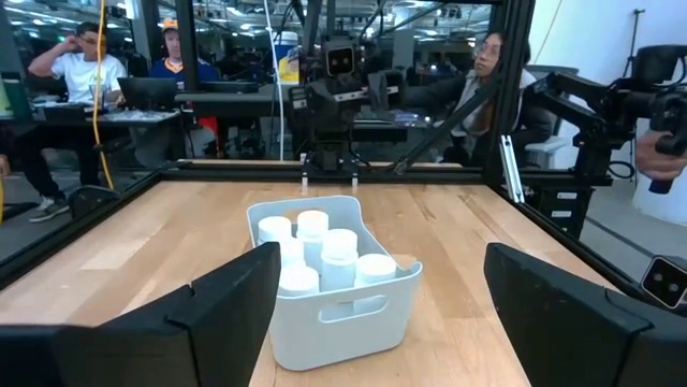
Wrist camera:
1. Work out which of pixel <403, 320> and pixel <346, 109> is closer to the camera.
pixel <403, 320>
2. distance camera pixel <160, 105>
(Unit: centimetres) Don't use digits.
two hundred thirty-two centimetres
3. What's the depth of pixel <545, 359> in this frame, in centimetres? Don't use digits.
eight centimetres
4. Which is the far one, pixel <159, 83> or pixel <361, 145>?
pixel <159, 83>
